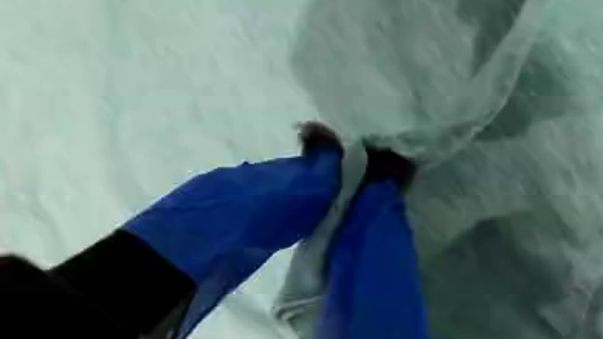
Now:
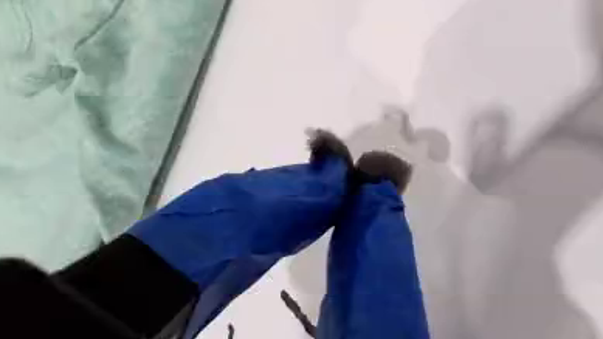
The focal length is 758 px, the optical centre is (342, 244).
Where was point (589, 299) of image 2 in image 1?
out of view
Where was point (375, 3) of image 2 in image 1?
out of view
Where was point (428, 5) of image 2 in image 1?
out of view
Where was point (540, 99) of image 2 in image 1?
out of view
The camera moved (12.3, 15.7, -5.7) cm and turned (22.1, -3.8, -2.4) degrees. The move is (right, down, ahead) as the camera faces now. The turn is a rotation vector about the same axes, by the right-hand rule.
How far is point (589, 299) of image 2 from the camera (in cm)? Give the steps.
Match in image 1: out of view, so can't triangulate
Estimated depth ≈ 16.7 cm
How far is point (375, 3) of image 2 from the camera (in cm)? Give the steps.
Match in image 1: out of view, so can't triangulate
Estimated depth ≈ 19.2 cm
